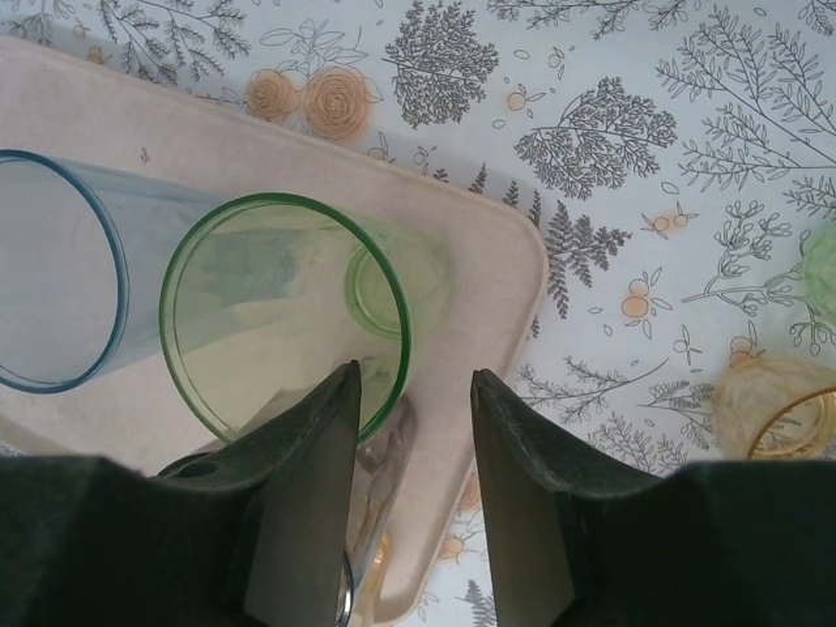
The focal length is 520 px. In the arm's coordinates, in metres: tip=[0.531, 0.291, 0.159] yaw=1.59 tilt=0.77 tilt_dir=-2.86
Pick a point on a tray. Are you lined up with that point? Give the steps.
Tray: at (68, 107)
Going straight down, the gripper lands at: (479, 316)
Offset right in the image ≈ -0.260 m
Offset up in the image ≈ 0.123 m
Image right, in the arm's axes = (cos(yaw), sin(yaw)) = (cos(1.59), sin(1.59)) = (-0.019, 1.000)
Image up, in the arm's axes = (-sin(yaw), cos(yaw)) = (-1.000, -0.019)
Move = offset right × image right + offset up × image up = -0.260 × (-0.019, 1.000) + 0.123 × (-1.000, -0.019) = (-0.118, -0.262) m
Goal = tip + move = (0.531, 0.291) + (-0.118, -0.262) = (0.413, 0.029) m
Length of the move = √((-0.118)² + (-0.262)²) = 0.287 m
Lined up (within 0.02 m)? 0.287 ≥ 0.02, so no
